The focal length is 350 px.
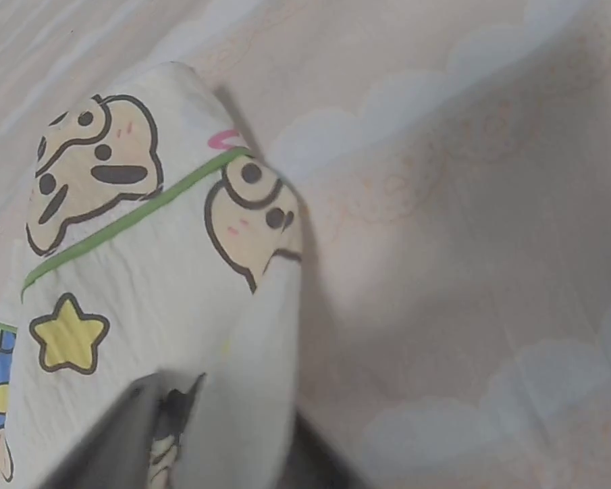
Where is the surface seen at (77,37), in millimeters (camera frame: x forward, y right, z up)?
(164, -138, 132)

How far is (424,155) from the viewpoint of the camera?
0.085 m

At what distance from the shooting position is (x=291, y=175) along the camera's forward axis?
3.71 inches

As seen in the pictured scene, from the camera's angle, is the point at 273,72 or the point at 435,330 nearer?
the point at 435,330

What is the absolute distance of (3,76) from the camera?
0.662 feet

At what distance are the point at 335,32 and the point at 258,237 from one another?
2.81 inches

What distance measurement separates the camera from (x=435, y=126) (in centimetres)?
8.6

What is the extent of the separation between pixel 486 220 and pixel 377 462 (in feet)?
0.184

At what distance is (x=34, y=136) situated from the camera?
153 millimetres

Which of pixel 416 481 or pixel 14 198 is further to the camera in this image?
pixel 14 198

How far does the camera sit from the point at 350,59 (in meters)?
0.097

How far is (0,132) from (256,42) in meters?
0.206

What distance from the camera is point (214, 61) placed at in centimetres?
11.5

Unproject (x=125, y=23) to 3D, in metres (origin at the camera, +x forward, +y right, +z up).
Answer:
(0.147, -0.090, 0.119)

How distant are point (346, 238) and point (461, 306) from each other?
0.030 m

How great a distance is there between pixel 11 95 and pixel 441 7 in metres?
0.277

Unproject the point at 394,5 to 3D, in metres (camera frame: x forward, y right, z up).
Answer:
(0.097, 0.032, 0.072)

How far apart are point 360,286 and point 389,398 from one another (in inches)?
0.98

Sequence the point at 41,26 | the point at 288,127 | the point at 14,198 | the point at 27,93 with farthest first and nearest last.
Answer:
the point at 41,26 → the point at 27,93 → the point at 14,198 → the point at 288,127

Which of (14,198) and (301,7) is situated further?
(14,198)

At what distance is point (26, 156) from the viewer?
0.150 m

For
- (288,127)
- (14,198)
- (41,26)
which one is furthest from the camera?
(41,26)

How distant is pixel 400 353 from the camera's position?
7.7 cm
